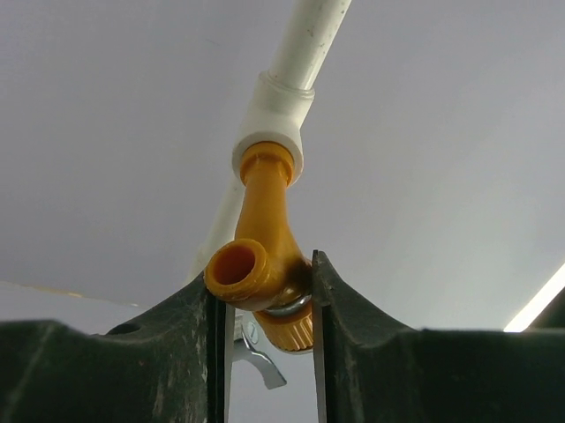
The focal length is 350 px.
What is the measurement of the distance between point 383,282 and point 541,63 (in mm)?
497

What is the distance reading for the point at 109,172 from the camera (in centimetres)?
58.6

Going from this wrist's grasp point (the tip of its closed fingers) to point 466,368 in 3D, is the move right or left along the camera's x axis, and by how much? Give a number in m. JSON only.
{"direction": "right", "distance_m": 0.022}

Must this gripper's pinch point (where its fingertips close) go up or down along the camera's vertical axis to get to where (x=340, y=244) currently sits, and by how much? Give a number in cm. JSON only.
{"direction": "down", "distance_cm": 4.3}

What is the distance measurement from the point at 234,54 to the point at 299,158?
41.4 centimetres

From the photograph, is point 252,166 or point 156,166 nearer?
point 252,166

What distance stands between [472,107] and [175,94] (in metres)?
0.505

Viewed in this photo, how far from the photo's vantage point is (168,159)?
0.588 metres

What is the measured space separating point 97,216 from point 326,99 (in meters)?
0.453

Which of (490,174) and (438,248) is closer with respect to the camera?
(490,174)

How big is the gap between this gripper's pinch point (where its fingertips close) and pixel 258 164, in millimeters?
49

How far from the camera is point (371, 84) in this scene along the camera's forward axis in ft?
1.852

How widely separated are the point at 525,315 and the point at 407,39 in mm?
761

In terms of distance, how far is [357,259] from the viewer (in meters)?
0.726

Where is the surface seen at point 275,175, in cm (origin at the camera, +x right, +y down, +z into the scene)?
(-0.4, -1.8, 16.4)

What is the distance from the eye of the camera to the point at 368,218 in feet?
2.236

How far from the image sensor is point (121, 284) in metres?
0.695

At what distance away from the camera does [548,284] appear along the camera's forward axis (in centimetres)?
83.0

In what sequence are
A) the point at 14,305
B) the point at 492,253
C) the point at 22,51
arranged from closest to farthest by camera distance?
the point at 22,51 → the point at 14,305 → the point at 492,253

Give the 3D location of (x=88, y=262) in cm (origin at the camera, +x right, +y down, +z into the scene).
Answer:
(-37.9, 9.3, 66.2)

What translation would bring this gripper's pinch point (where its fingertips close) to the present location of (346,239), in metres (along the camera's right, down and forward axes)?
(0.129, 0.031, 0.551)

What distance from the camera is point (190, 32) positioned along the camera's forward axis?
0.504 metres

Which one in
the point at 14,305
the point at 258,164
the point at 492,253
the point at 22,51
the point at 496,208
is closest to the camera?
the point at 258,164

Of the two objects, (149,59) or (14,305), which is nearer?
(149,59)

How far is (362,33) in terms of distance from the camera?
1.734 feet

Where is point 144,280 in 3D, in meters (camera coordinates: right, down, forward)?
(-0.286, 0.135, 0.698)

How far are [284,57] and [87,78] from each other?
1.517 feet
